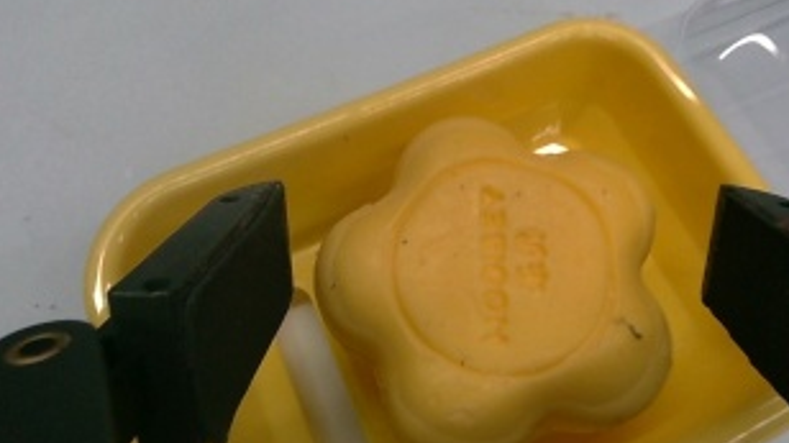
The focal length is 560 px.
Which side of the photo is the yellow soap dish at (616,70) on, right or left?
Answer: right
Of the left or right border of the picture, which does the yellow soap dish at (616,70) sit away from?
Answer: left
